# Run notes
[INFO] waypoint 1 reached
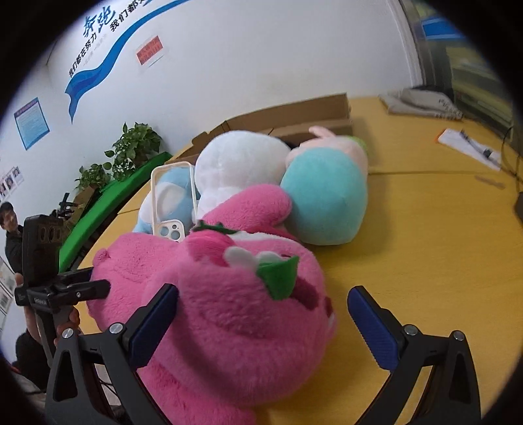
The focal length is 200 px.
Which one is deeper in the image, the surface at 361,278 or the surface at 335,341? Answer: surface at 361,278
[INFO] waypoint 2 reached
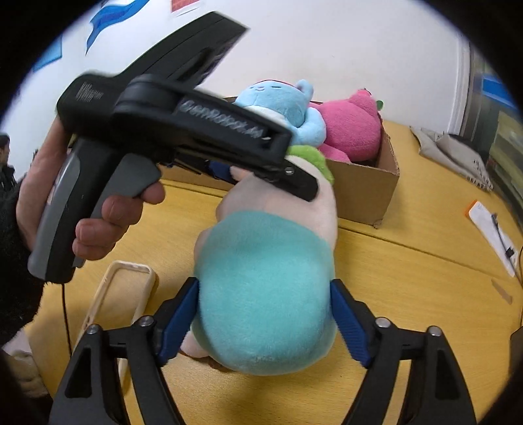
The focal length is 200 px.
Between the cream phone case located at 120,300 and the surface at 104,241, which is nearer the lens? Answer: surface at 104,241
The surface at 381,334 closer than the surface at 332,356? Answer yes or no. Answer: yes
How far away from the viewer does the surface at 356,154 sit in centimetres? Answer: 29.7
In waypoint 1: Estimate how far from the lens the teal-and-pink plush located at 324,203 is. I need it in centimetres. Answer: 17.8
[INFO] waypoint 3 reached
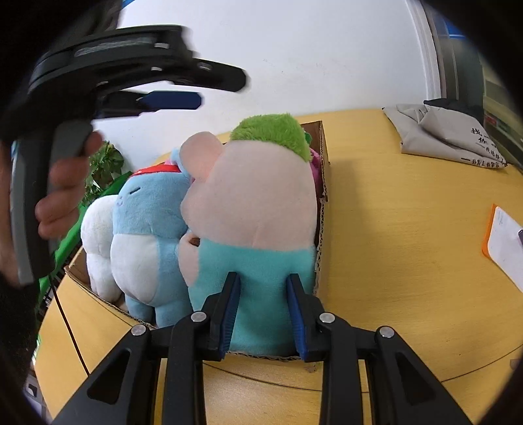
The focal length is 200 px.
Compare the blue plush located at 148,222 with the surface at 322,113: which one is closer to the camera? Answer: blue plush located at 148,222
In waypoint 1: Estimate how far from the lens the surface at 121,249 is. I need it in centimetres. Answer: 20.0
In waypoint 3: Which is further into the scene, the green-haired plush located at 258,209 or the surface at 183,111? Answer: surface at 183,111
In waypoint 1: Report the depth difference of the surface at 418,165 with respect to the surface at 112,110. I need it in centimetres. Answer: -86.1
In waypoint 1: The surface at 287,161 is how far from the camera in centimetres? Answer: 25.3
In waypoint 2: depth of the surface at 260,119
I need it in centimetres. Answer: 7.3
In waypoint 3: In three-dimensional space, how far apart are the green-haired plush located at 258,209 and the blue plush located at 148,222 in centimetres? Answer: 12.6
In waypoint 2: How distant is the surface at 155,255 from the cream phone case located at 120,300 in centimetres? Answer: 7.1
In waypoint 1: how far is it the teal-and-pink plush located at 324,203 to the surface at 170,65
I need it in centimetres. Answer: 131.9
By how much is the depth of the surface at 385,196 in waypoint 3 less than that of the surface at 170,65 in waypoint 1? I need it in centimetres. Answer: 58.2
